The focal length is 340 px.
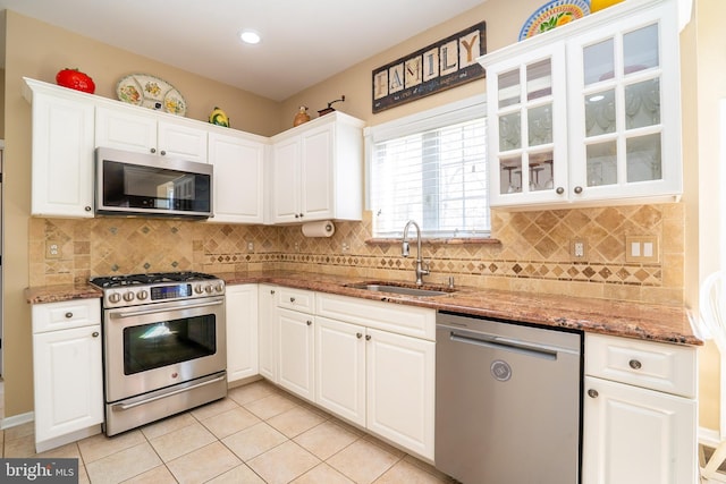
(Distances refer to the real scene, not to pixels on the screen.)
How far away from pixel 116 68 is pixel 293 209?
5.90 ft

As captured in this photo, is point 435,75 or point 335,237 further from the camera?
point 335,237

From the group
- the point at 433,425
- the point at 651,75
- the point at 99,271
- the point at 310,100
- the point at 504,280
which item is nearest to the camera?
the point at 651,75

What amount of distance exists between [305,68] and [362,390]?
277 centimetres

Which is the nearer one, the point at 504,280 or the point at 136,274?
the point at 504,280

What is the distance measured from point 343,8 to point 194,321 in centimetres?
247

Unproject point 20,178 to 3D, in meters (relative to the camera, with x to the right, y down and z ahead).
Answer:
(-2.35, -0.44, 2.33)

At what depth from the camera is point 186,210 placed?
8.84 feet

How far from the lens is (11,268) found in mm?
2279

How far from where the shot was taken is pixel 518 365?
4.75ft

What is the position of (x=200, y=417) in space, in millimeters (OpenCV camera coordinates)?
(-1164, 1257, 2418)

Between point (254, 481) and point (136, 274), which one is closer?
point (254, 481)

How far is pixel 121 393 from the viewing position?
2.19 m

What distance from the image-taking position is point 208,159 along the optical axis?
2936 mm

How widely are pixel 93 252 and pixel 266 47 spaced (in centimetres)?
212

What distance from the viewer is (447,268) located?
94.4 inches

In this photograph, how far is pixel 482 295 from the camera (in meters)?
1.95

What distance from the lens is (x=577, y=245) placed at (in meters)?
1.87

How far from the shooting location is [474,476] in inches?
62.5

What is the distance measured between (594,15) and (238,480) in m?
2.84

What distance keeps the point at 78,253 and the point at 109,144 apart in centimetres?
86

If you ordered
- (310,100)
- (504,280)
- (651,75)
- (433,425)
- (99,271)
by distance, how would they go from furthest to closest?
(310,100) → (99,271) → (504,280) → (433,425) → (651,75)

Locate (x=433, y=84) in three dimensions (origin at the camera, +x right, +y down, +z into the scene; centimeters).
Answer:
(52, -115, 246)
